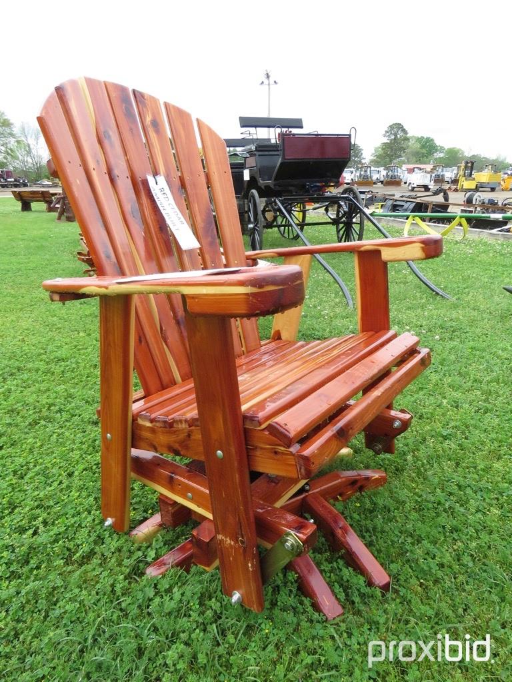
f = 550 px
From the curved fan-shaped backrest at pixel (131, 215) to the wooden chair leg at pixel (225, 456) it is 79 cm.
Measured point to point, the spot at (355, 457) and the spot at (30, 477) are 105 cm apart.
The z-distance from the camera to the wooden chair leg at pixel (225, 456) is 112 cm.
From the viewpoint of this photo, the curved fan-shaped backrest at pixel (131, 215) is 157 cm away.
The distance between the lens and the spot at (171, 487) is 137 cm.
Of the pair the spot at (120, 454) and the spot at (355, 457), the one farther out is the spot at (355, 457).
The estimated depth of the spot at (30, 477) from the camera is 174 cm.
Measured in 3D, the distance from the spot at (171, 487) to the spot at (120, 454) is 15 cm.
